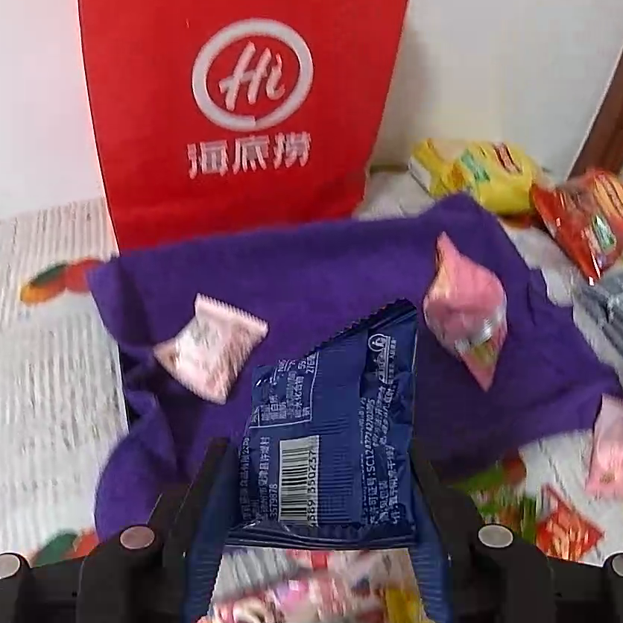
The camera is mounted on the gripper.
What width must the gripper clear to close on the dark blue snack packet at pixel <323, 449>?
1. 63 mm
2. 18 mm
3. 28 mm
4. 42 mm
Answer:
4. 42 mm
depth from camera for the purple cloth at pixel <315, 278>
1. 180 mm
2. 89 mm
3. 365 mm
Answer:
3. 365 mm
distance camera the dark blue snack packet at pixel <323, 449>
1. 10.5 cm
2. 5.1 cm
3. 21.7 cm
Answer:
1. 10.5 cm
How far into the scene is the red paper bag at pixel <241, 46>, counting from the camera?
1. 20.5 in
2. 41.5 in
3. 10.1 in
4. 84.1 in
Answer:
3. 10.1 in
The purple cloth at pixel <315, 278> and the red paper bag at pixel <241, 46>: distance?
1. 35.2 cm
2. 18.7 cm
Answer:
2. 18.7 cm
